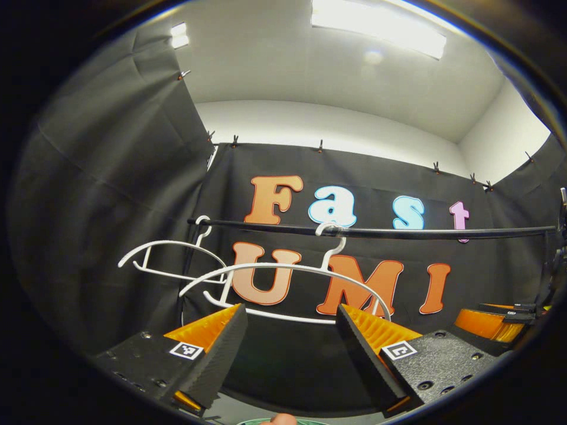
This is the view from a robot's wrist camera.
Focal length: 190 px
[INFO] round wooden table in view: 0.
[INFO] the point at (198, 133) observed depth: 82 centimetres.
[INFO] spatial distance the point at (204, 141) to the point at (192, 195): 34 centimetres.
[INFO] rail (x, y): (378, 232)
